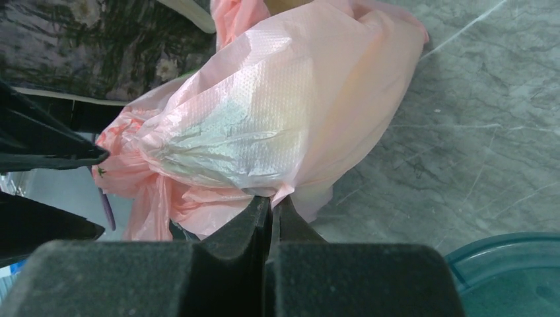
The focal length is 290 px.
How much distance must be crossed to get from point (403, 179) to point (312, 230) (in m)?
0.21

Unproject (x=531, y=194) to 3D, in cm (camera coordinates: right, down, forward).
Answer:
(18.9, 2.9, 21.7)

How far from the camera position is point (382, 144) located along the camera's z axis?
0.913ft

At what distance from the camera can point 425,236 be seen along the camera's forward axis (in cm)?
25.6

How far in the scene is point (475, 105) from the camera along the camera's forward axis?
0.780ft

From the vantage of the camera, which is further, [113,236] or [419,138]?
[113,236]

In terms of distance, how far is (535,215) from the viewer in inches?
8.48

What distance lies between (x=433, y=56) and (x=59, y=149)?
0.946 feet

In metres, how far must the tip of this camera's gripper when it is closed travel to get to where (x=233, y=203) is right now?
0.02

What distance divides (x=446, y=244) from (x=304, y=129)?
0.21m

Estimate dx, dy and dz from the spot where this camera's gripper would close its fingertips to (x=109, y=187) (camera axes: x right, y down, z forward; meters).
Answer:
(-0.114, 0.002, 0.046)

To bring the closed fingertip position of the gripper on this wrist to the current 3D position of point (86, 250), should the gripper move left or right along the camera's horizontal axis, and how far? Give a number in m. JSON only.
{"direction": "left", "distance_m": 0.017}

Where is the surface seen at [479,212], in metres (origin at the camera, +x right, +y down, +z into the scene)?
(0.161, 0.045, 0.234)

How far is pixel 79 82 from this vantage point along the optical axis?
33.3 cm

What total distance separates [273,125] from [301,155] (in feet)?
0.05

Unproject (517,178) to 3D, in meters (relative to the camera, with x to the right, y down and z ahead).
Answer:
(0.182, 0.017, 0.222)

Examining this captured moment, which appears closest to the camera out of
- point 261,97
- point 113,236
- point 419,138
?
point 261,97

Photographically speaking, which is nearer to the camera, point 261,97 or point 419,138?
point 261,97

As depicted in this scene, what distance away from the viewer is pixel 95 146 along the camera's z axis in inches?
6.51

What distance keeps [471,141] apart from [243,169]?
0.21 metres

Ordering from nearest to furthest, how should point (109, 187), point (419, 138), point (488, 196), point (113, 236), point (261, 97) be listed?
point (261, 97) → point (109, 187) → point (488, 196) → point (419, 138) → point (113, 236)

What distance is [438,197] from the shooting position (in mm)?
251

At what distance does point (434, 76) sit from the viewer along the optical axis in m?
0.25

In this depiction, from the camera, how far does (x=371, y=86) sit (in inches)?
5.23

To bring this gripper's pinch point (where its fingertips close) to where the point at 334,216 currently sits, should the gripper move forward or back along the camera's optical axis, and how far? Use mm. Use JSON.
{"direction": "forward", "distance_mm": 154}

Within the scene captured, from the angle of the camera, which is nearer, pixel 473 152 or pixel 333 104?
pixel 333 104

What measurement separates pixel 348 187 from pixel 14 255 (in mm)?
262
